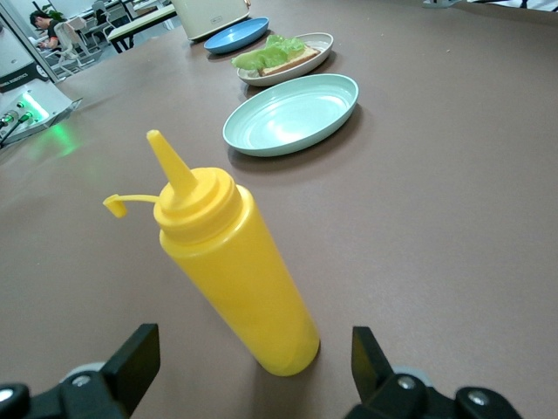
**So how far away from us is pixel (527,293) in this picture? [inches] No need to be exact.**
It's roughly 8 in from the lens.

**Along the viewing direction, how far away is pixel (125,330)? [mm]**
Approximately 304 mm.

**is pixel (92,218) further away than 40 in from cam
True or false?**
false

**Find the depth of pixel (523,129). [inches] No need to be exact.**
Its depth is about 13 in.

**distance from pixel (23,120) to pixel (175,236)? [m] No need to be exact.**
1.13 m

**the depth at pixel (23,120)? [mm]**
Estimated at 976 mm.

